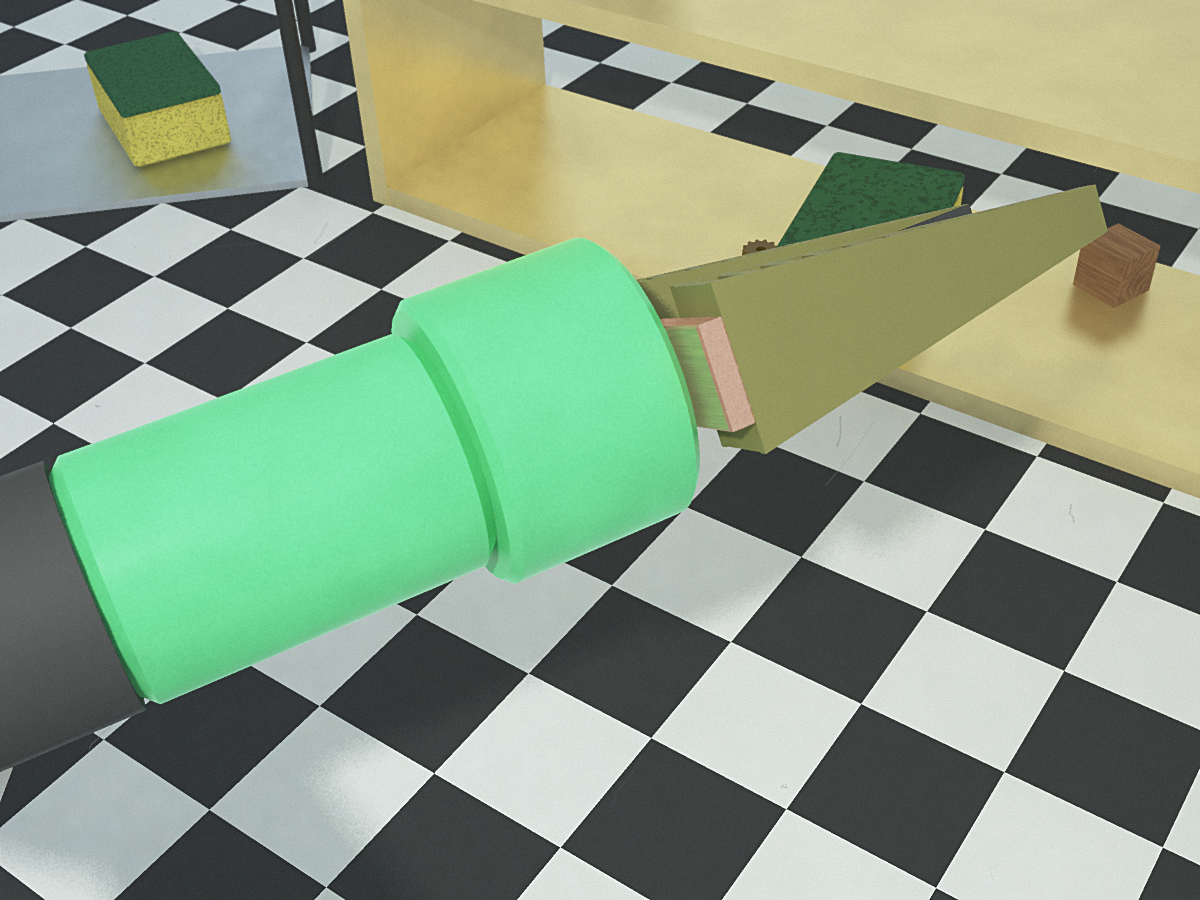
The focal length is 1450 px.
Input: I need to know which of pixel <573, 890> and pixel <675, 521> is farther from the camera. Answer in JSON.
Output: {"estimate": "pixel <675, 521>"}
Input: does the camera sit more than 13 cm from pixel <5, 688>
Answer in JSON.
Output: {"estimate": true}
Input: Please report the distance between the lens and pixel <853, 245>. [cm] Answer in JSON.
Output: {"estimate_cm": 30.1}
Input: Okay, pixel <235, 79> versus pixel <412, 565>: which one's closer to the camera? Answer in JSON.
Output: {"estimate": "pixel <412, 565>"}
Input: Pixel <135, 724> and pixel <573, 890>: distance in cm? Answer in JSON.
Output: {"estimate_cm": 19.2}
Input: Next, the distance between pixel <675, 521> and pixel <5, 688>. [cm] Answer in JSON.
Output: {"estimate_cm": 41.7}
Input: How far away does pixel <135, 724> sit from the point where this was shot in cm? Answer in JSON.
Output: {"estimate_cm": 57.5}
